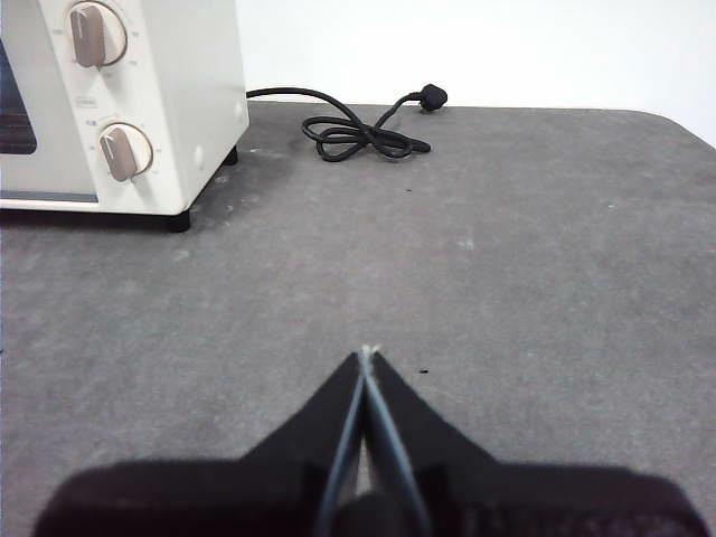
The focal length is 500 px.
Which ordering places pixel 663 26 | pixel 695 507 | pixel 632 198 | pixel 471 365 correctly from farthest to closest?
pixel 663 26 → pixel 632 198 → pixel 471 365 → pixel 695 507

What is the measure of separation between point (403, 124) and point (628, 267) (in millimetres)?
360

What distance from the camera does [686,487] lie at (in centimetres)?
23.3

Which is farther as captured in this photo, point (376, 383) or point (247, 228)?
point (247, 228)

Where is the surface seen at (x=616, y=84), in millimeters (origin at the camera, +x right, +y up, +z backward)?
(338, 247, -686)

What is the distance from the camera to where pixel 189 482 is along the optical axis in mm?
54

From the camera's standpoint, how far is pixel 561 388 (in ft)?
0.925

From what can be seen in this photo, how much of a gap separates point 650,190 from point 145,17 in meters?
0.462

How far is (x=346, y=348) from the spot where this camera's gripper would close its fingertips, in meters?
0.172

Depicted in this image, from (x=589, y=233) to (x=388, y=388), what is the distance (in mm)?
373

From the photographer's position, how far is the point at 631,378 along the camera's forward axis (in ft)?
0.951

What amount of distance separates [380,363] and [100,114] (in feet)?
1.008

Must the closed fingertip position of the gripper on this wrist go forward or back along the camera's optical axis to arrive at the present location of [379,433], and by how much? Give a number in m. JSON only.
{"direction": "back", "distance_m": 0.035}

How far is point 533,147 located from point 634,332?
32.6 cm

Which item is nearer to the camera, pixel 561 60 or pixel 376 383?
pixel 376 383

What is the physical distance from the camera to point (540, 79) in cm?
68.9

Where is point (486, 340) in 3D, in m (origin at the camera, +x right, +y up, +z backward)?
(0.074, -0.046, -0.313)

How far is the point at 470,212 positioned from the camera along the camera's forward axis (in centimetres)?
45.6

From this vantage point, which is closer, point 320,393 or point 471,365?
point 320,393

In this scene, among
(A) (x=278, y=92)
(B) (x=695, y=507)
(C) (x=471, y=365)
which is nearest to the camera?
(B) (x=695, y=507)

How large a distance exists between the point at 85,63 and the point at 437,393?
0.940 ft

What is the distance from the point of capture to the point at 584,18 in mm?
643

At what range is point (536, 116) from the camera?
0.686 m

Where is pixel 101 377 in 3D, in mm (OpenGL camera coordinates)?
(-146, -61, -280)

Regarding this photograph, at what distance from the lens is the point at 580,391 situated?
0.923ft

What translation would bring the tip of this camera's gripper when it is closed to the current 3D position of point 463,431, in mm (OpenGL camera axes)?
(49, -58, -123)

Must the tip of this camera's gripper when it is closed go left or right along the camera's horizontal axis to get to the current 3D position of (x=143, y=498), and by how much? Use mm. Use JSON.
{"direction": "left", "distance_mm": 23}
